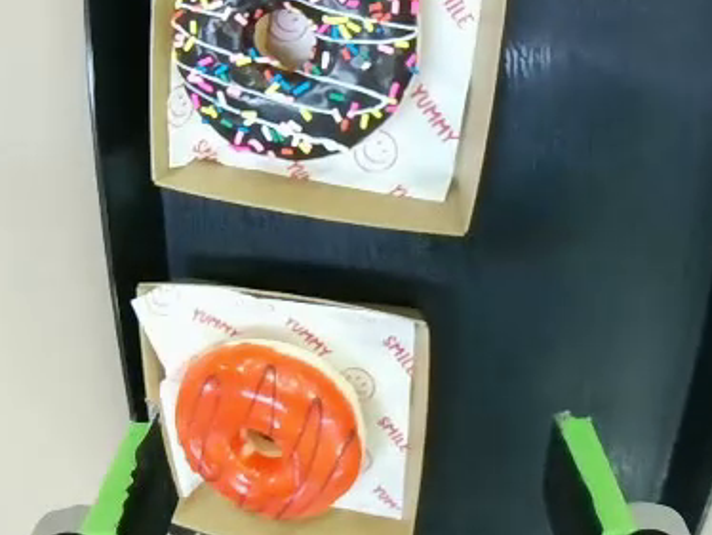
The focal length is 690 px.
- Between the point at column 107, row 296 and the dark sprinkled donut seen at column 299, row 33, which is nearer the lens?
(a) the dark sprinkled donut seen at column 299, row 33
(b) the point at column 107, row 296
- a
- How big is the depth gap between the red donut seen at column 269, row 431 and the point at column 336, row 92?
(a) 626 mm
(b) 61 mm
(c) 287 mm
(d) 132 mm
- b
- Measure how far the red donut seen at column 269, row 431 and the dark sprinkled donut seen at column 299, row 33 are from each other.
(a) 81 mm
(b) 38 mm
(c) 18 mm
(d) 170 mm
- d
- Estimate depth: the point at column 94, row 139.
(a) 615 mm
(b) 286 mm
(c) 903 mm
(d) 419 mm
- b
- The point at column 368, row 18 closer than 100 mm to the lens?
(a) Yes
(b) No
- b
- Report the depth difference of the point at column 503, row 520 with respect to the point at column 488, row 273.
(a) 119 mm
(b) 27 mm
(c) 44 mm
(d) 73 mm
- c
- Estimate the distance from the camera to the point at column 438, row 254.
(a) 694 mm
(b) 1073 mm
(c) 290 mm
(d) 449 mm
- c
